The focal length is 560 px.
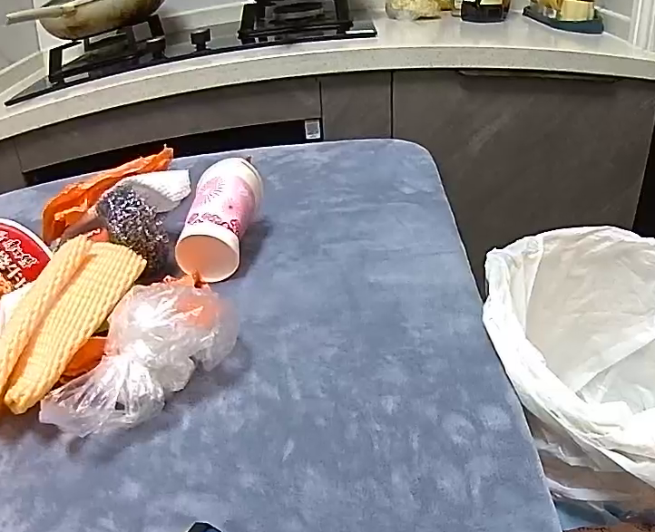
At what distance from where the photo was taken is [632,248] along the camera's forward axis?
44.8 centimetres

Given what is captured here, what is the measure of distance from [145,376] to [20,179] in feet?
2.894

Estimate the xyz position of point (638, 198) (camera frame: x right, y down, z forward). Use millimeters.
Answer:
(624, -160, 1031)

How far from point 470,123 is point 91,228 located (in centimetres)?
69.0

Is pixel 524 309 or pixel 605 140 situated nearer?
pixel 524 309

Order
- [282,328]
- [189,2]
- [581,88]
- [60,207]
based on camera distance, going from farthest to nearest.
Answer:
[189,2], [581,88], [60,207], [282,328]

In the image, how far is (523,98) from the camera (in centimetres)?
93.0

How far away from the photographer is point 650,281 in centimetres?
45.5

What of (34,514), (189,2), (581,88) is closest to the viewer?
(34,514)

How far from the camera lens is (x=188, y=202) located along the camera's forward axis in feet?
1.894

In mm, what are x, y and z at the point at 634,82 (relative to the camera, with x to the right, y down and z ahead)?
(540, -367, 900)

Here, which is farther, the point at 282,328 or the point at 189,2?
the point at 189,2

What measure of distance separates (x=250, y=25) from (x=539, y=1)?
65.6cm

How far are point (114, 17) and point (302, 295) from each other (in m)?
0.949

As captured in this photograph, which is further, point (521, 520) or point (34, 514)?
point (34, 514)

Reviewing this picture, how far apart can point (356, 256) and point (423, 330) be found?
0.106m

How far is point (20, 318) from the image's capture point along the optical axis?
338 mm

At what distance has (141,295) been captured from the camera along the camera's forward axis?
32.2 centimetres

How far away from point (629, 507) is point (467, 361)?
147 millimetres

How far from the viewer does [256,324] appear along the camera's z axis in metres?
0.395

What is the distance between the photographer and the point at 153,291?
1.063ft

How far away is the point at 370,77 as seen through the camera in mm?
922

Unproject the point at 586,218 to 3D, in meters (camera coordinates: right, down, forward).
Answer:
(0.517, -0.110, 1.059)
